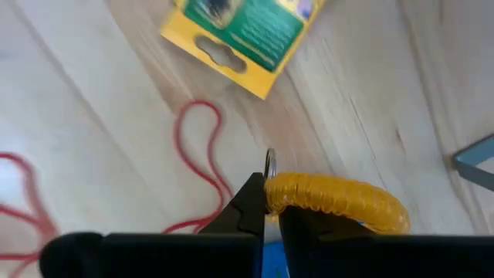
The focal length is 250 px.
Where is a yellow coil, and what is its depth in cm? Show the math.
Position in the image: (338, 196)
Opposite edges: (265, 188), (408, 214)
Apparent size = √((408 - 265)² + (214 - 188)²) = 145 px
True size ≈ 4.4 cm
Depth = focal length × true size / apparent size = 250 × 4.4 / 145 = 7.6 cm
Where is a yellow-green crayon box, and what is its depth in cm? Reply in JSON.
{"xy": [259, 26], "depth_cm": 14.2}
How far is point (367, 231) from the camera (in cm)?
5.9
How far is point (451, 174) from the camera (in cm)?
18.8
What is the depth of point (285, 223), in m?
0.086
